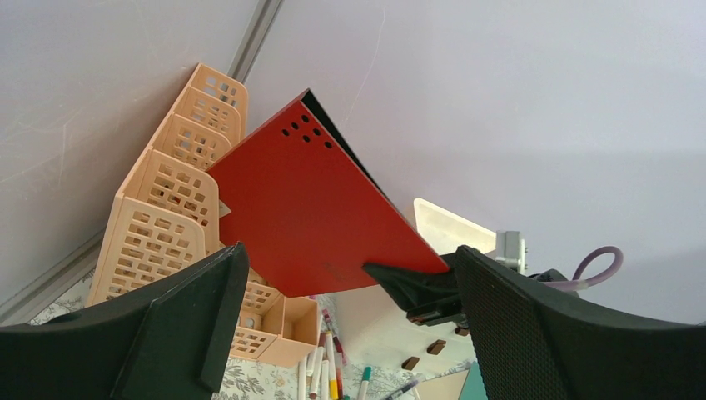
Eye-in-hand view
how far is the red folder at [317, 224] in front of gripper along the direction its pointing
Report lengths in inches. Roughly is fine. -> 6 inches
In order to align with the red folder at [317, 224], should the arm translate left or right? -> left
